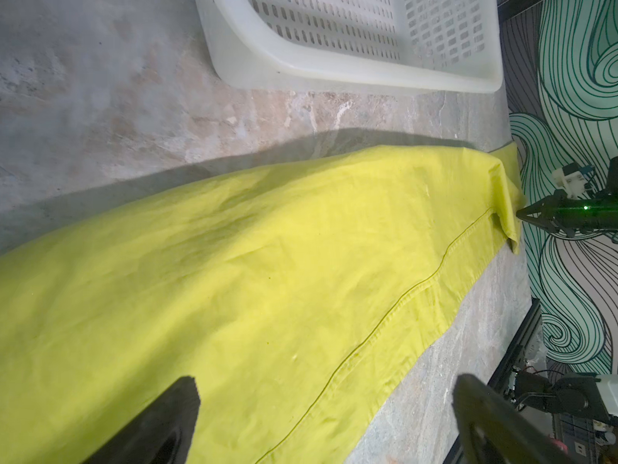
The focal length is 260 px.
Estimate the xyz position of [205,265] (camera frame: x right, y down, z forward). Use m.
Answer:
(-0.071, 0.022, 0.185)

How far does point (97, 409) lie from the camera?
0.147 meters

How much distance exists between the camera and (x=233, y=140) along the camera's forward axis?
216 mm

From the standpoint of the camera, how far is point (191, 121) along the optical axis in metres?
0.198

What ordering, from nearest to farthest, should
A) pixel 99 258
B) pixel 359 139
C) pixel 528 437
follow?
pixel 528 437
pixel 99 258
pixel 359 139

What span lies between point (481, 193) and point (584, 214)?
200 mm

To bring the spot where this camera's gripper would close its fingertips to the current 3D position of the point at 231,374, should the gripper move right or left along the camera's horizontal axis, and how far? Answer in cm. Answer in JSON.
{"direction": "left", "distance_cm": 6.4}

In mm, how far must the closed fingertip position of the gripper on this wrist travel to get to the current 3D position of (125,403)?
132

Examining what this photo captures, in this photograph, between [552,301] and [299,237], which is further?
[552,301]

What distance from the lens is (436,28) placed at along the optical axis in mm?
328

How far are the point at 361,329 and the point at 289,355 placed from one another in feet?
0.291

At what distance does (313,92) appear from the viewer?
0.262 meters

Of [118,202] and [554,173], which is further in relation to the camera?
[554,173]

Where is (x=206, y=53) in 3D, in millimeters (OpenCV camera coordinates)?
(-77, -128, 206)

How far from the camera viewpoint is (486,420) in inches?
2.82

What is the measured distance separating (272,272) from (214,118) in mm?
122

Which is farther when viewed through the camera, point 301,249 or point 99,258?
point 301,249

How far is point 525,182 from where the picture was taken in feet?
2.233

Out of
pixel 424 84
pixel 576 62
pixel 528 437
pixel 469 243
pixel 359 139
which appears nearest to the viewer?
pixel 528 437

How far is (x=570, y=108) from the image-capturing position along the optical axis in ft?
1.904

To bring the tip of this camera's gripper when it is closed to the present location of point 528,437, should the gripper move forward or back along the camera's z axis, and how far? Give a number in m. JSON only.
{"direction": "back", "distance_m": 0.034}

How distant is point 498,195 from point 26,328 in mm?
643

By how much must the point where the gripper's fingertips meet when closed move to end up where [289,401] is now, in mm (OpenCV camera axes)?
(-23, 88, 133)

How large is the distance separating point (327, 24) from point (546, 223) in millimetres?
561

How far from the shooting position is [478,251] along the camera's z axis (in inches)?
17.94

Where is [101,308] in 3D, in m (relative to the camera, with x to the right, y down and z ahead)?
(-0.114, 0.040, 0.151)

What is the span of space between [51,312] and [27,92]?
0.371ft
